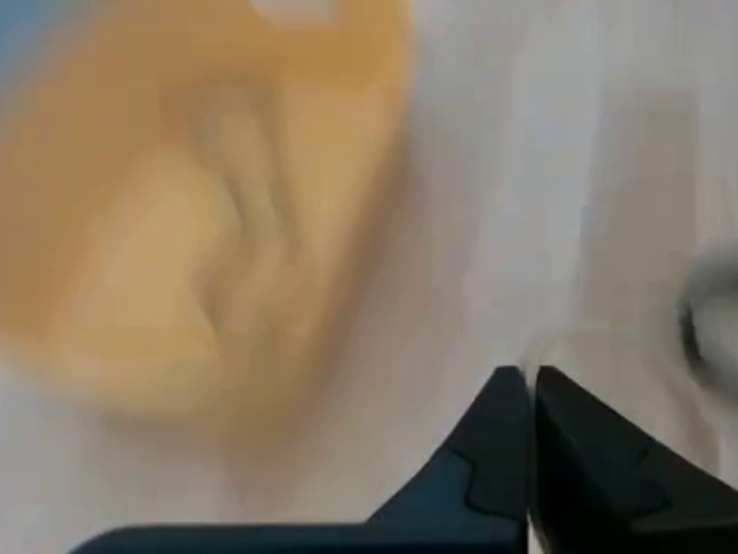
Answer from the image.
(1) the depth at the spot at (319, 357)? No need to be exact. Say it as you would aloud.
Solution: twenty-seven centimetres
(2) what is distance of the spot at (204, 159) to the camera
No need to be exact. Say it as you would aloud.
Solution: thirty-four centimetres
(3) Let me know whether the spot at (95, 460) is farther from the camera than 16 centimetres.
Solution: yep
(4) Compare the depth of the spot at (705, 83) and the spot at (317, 515); which is closer to the camera?
Solution: the spot at (317, 515)
(5) Please tell me the depth of the spot at (697, 100) as seen from the camera. No need to be exact. Say it as you would aloud.
Solution: thirty centimetres
